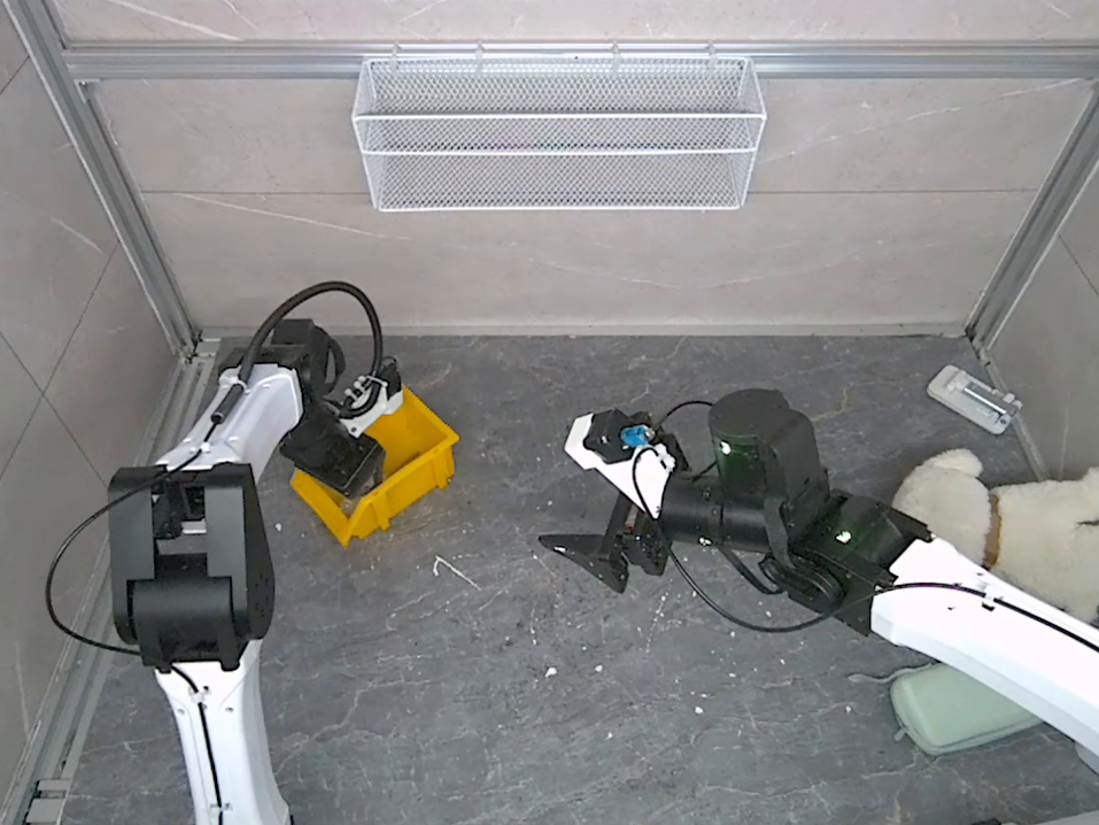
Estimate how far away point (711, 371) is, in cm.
119.7
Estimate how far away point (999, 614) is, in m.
0.500
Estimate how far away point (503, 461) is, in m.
1.089
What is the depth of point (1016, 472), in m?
1.096
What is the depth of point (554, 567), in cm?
99.1
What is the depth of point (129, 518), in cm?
56.2
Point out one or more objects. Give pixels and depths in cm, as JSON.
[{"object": "white wire mesh basket", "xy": [438, 141], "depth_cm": 102.9}]
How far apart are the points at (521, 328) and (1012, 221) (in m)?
0.692
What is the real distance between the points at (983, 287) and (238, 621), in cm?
111.9
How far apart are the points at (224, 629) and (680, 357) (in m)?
0.793
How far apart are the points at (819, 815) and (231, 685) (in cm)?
57.8
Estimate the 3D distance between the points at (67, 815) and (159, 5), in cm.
83.8
